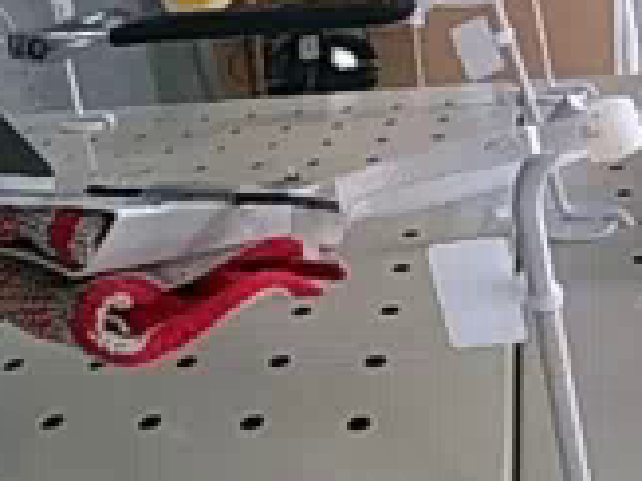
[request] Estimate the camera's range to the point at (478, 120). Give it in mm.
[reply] I'd say 468 mm.
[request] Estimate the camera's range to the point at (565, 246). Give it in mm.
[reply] I'd say 287 mm.
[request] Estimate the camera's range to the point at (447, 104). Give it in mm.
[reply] I'd say 491 mm.
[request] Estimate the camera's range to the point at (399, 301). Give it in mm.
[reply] I'd say 275 mm.
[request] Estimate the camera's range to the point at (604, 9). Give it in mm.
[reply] I'd say 3368 mm.
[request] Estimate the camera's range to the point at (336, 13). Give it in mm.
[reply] I'd say 286 mm.
